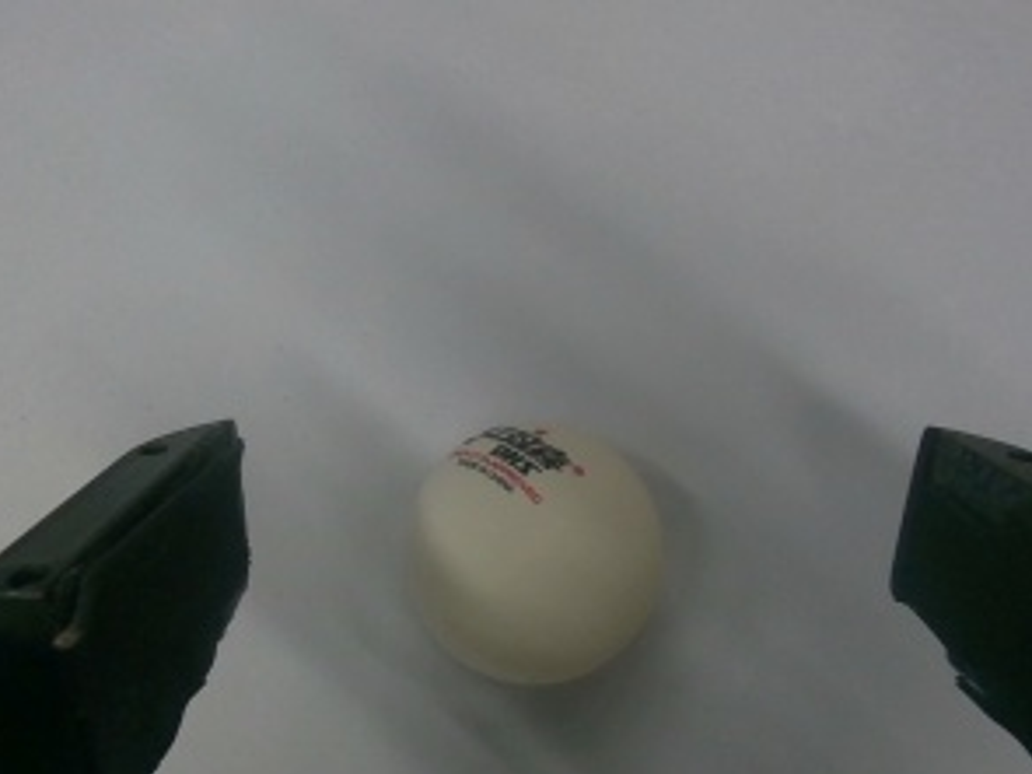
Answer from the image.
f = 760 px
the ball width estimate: 3.7 cm
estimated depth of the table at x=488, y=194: 16.1 cm
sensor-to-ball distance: 10.4 cm
